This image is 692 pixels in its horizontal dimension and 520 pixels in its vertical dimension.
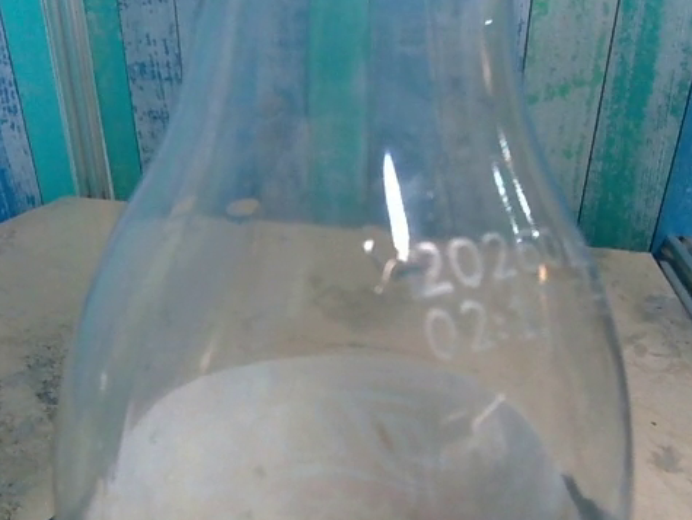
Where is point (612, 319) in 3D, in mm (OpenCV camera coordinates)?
(209, 47, 449)

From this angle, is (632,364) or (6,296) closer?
(632,364)

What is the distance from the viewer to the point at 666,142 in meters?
0.604

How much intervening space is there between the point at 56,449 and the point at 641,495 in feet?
0.995

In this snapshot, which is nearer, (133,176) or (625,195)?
(625,195)

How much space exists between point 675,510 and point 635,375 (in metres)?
0.122

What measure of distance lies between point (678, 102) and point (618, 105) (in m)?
0.056

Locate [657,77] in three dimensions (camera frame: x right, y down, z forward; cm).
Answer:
(31.3, -18.3, 58.5)

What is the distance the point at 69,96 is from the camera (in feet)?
2.428

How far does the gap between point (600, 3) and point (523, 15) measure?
0.238 ft

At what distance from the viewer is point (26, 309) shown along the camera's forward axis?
1.480ft

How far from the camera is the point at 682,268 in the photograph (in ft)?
1.862

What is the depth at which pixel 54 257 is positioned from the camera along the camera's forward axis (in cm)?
55.4

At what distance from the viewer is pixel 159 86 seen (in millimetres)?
731

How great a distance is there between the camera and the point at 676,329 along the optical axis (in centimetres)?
44.1

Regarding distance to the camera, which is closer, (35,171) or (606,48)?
(606,48)

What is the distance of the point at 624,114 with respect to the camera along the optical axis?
23.79 inches

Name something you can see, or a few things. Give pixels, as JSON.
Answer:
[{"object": "bottle", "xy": [341, 370]}]
